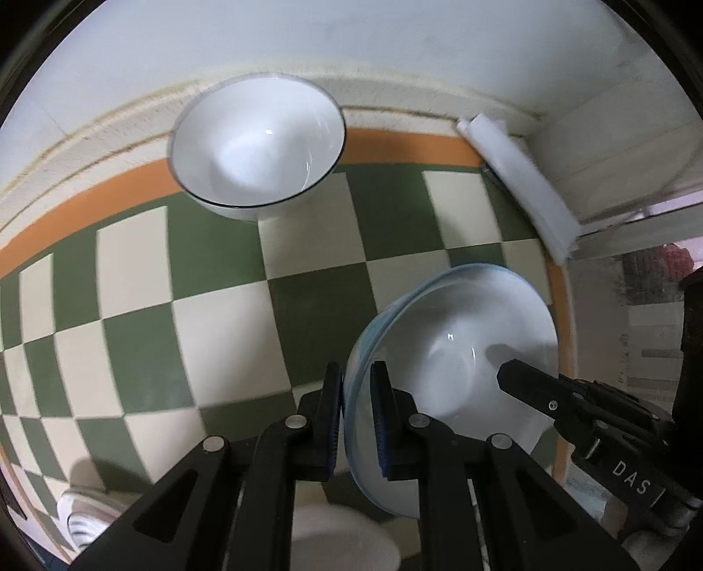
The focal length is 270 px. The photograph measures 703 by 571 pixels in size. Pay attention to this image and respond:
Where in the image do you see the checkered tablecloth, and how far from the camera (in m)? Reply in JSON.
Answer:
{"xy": [220, 316], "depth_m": 0.180}

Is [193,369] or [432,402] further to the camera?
[193,369]

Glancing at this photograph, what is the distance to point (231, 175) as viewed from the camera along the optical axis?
18.3 centimetres

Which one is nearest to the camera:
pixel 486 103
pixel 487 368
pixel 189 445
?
pixel 487 368

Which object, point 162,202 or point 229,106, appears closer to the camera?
point 229,106

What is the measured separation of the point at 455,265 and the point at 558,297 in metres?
0.18

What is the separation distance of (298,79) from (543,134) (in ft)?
1.15

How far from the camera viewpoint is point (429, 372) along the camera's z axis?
14.8 cm

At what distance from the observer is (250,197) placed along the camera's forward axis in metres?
0.19

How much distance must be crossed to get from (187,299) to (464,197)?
0.878 feet

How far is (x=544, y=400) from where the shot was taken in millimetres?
96

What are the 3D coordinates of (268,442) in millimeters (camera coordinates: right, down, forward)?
(-23, 39, 63)

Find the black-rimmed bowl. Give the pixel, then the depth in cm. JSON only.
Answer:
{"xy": [257, 145], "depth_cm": 18.8}

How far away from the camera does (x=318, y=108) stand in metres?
0.16

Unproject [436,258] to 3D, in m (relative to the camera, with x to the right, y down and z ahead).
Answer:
(0.074, -0.035, 0.229)

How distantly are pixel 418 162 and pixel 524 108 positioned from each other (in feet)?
0.67

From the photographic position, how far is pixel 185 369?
16.9 cm

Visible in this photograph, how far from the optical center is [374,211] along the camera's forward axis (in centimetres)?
21.7

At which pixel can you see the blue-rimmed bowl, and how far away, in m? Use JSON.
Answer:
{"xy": [456, 365], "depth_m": 0.147}

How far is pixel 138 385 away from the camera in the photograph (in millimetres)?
155
